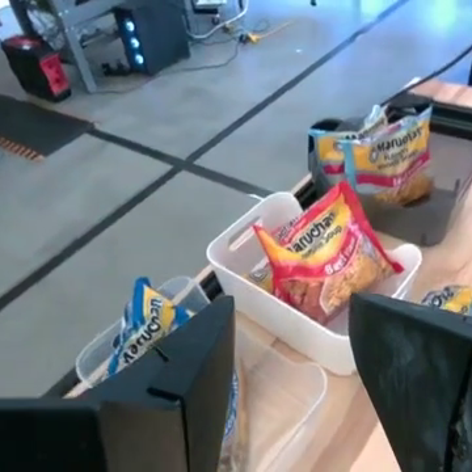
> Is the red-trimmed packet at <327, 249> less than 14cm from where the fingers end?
No.
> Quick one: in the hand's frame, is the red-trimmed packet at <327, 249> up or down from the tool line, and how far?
Down 10.2cm.
